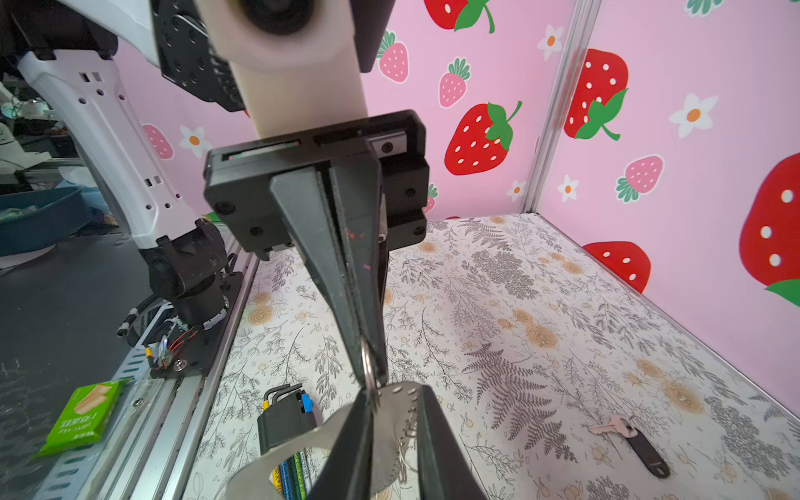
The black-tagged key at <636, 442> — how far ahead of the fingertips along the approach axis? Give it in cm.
12.5 centimetres or so.
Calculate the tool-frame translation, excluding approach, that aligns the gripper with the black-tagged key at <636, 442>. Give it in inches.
You'd move 11.0 inches to the right and 9.7 inches down.
